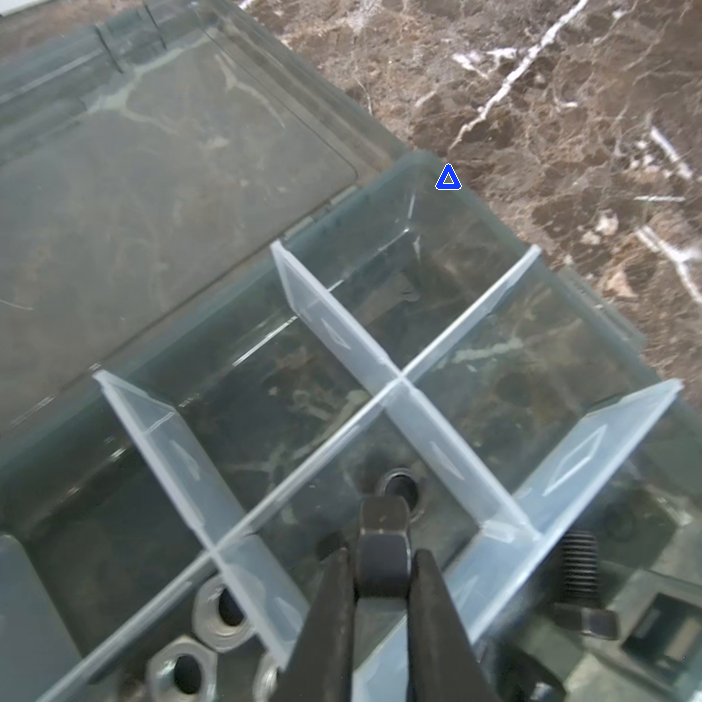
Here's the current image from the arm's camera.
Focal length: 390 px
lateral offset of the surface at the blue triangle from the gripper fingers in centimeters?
2.9 centimetres to the right.
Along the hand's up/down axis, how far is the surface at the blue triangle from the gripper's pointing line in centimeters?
7.4 centimetres up.
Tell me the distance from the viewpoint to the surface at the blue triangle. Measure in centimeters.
Around 16.6 centimetres.
